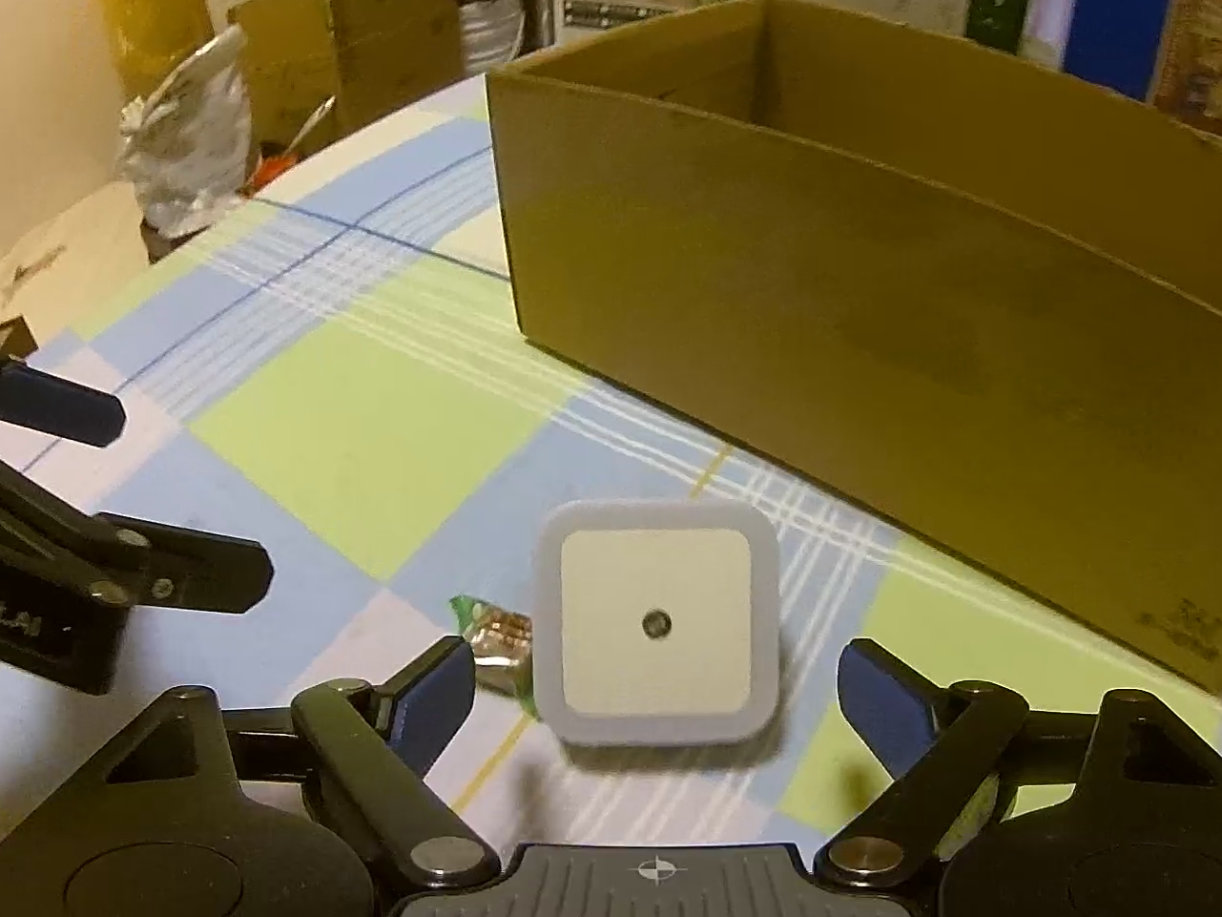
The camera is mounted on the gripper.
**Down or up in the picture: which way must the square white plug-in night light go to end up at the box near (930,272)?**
up

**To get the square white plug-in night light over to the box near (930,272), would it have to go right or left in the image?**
right

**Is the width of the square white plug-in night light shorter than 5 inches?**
yes

